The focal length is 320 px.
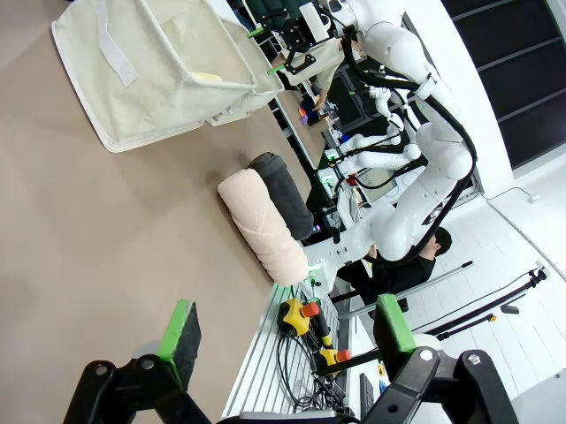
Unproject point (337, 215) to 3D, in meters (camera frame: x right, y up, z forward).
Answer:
(0.387, 0.013, 2.238)

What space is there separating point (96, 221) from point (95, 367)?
23.4 centimetres

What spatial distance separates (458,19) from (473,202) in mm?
2622

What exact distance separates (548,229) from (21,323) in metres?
4.057

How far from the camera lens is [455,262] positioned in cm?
333.5

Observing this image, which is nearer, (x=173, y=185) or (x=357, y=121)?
(x=173, y=185)

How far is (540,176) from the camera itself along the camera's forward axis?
137.44 inches

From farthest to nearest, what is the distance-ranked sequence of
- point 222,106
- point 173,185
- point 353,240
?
point 353,240 → point 222,106 → point 173,185

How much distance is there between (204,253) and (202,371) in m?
0.162

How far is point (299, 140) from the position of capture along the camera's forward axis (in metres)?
1.989

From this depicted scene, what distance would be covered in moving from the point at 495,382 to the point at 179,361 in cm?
10.6

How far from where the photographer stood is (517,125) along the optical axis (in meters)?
3.570

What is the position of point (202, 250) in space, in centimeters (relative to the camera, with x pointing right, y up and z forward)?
(-10.9, -4.5, 42.5)

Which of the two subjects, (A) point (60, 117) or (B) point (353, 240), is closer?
(A) point (60, 117)

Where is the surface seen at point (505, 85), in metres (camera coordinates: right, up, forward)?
(3.100, 1.833, 3.433)

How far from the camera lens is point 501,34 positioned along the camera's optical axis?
3180 millimetres

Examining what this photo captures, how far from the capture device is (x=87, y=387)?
7.9 cm

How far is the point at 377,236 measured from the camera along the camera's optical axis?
3.184 feet

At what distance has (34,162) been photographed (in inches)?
9.10

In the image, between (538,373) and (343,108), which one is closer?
(538,373)

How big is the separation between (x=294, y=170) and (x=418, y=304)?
9.054 feet

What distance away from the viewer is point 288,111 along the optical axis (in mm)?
2041

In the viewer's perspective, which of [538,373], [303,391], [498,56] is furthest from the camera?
[498,56]
